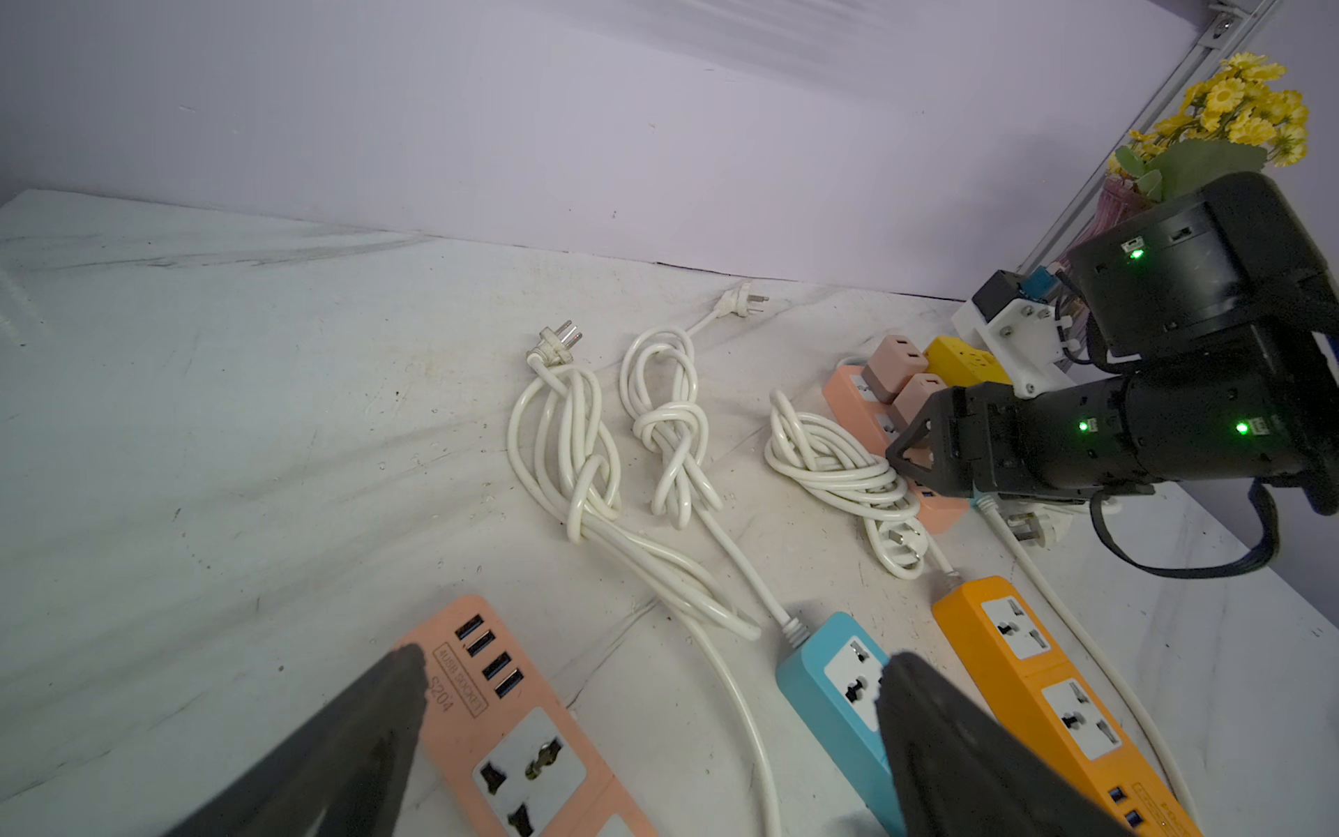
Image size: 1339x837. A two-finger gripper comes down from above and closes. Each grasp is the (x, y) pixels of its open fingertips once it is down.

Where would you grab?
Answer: [[524, 455], [646, 491]]

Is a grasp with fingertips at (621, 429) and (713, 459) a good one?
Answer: Yes

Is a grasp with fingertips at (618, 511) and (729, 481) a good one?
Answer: Yes

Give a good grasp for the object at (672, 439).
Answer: [[613, 434], [718, 473]]

